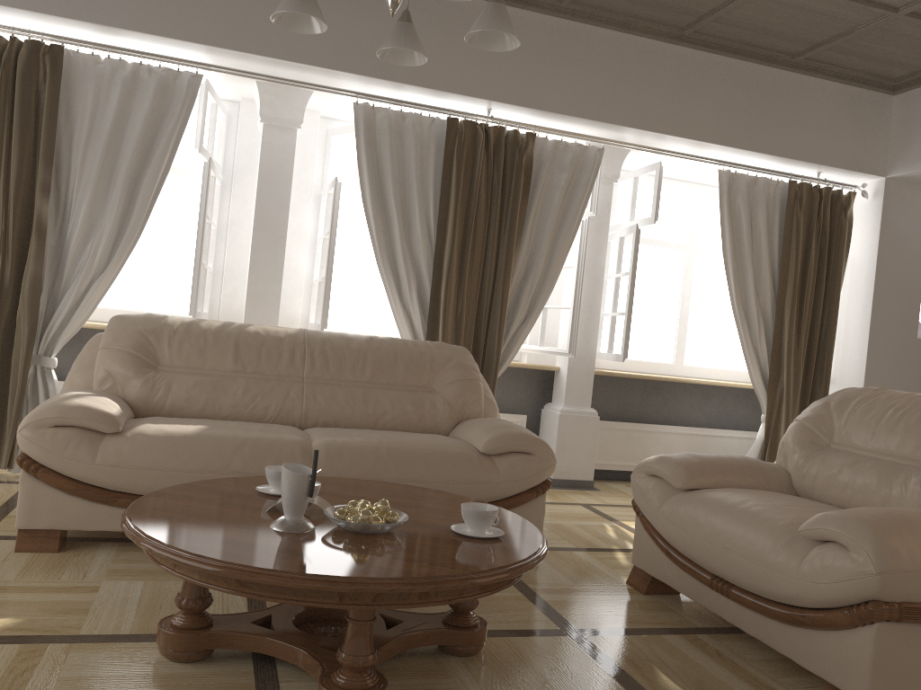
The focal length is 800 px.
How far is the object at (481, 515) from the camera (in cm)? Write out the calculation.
Edge pixels: (462, 516), (498, 516)
True span ~ 10.1 cm
Span in the image = 498 - 462 = 36 px
Distance from the camera = focal length * true span / span in the image = 800 * 10.1 / 36 = 224.4 cm
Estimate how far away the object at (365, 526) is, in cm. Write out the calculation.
Edge pixels: (324, 512), (407, 521)
True span ~ 22.4 cm
Span in the image = sqrt((407 - 324)**2 + (521 - 512)**2) = 83 px
Distance from the camera = focal length * true span / span in the image = 800 * 22.4 / 83 = 215.9 cm
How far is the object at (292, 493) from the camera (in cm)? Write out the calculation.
Edge pixels: (303, 464), (290, 533)
True span ~ 18.3 cm
Span in the image = sqrt((303 - 290)**2 + (533 - 464)**2) = 70 px
Distance from the camera = focal length * true span / span in the image = 800 * 18.3 / 70 = 209.1 cm
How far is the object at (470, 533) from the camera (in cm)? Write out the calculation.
Edge pixels: (450, 528), (504, 534)
True span ~ 14.9 cm
Span in the image = sqrt((504 - 450)**2 + (534 - 528)**2) = 54 px
Distance from the camera = focal length * true span / span in the image = 800 * 14.9 / 54 = 220.7 cm
